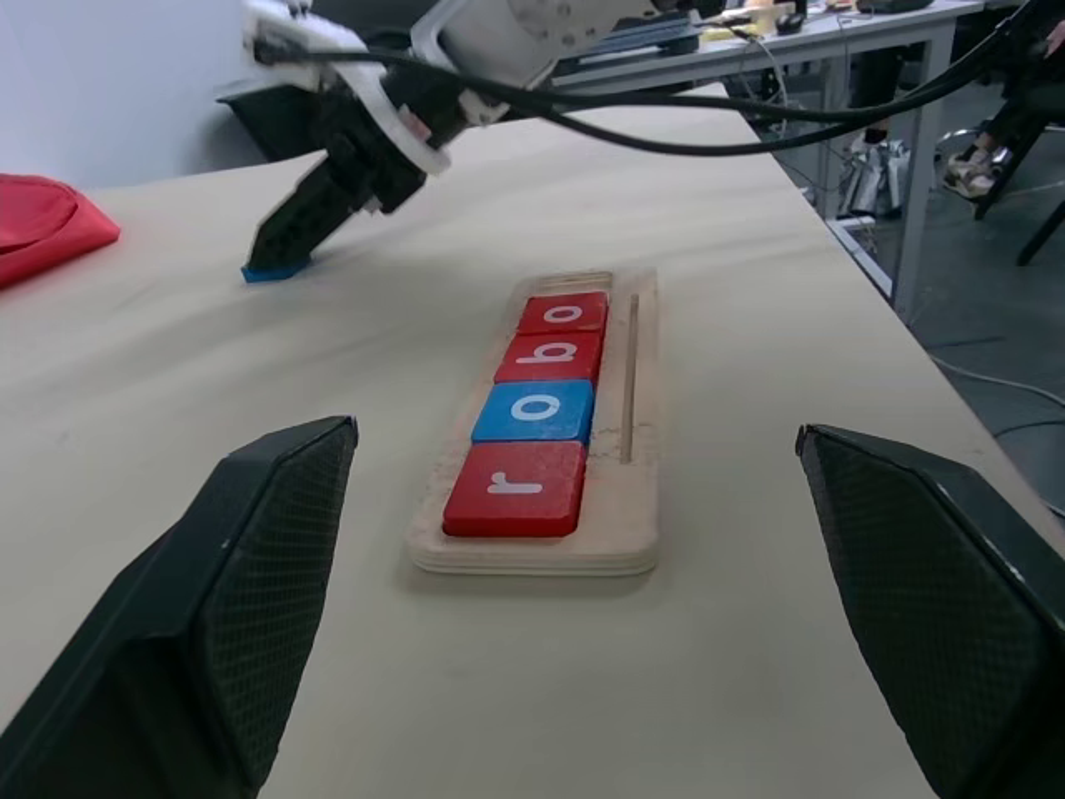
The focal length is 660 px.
the red block @ <516, 490> width (real):
30 millimeters
the red block @ <516, 490> camera range:
150 millimeters
the blue block @ <553, 408> depth:
176 millimeters
